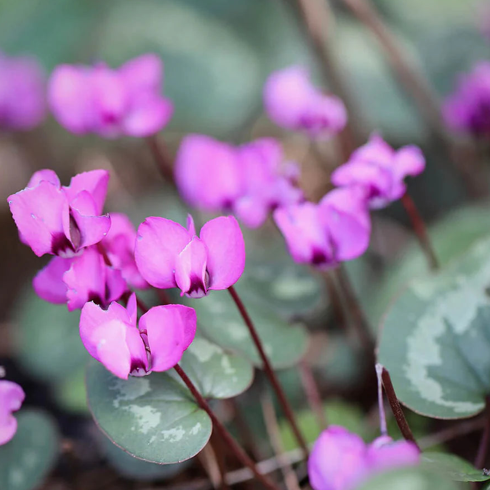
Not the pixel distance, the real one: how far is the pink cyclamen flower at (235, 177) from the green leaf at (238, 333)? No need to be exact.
3 cm

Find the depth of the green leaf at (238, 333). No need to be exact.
19 cm

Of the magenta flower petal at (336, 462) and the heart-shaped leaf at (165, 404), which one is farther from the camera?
the heart-shaped leaf

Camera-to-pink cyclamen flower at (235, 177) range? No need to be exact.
20 cm

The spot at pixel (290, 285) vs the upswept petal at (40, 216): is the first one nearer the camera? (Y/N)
N

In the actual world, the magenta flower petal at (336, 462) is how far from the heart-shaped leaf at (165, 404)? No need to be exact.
4 cm

